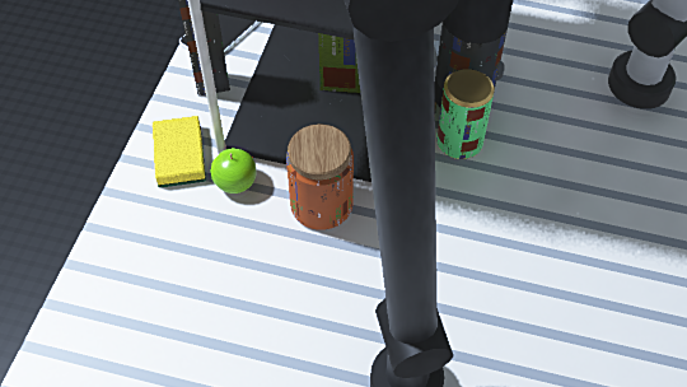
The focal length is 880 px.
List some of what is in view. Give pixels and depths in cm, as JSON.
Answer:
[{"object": "can", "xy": [464, 113], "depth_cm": 113.0}, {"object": "sponge", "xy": [178, 152], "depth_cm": 119.3}, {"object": "jar", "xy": [319, 176], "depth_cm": 105.1}]

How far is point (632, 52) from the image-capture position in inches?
48.64

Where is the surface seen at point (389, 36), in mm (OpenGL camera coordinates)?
(26, 87, -483)

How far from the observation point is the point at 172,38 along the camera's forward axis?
7.583 ft

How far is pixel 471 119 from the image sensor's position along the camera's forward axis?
1137 mm

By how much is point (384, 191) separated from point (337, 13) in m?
0.396

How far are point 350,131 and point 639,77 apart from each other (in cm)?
42.6

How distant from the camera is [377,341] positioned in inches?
41.99

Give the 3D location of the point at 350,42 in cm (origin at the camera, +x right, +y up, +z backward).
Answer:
(0.9, 20.6, -118.8)

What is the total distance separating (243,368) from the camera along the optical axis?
1049mm

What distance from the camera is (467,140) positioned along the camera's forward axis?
1.177 metres

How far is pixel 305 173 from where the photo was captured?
1.053 meters

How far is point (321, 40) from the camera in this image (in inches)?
46.83
